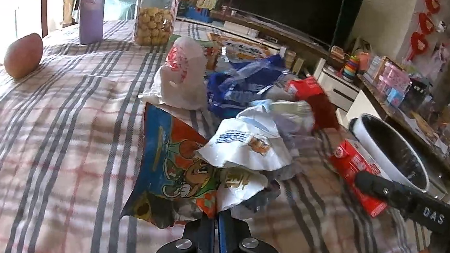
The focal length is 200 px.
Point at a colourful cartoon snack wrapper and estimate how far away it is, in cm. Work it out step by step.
Location: (176, 185)
Edge pixels: (165, 227), (188, 125)
Apparent size = sqrt((188 - 165)^2 + (227 - 125)^2) = 105 px
Physical size: about 6.2 cm
Depth = focal length * physical size / apparent size = 200 * 6.2 / 105 = 11.8 cm
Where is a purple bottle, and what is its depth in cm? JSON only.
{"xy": [92, 16], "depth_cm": 30.9}
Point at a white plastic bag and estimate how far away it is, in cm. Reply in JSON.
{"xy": [178, 86], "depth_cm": 20.1}
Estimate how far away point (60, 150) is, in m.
0.152
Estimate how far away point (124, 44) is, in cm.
36.6
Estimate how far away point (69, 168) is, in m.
0.143
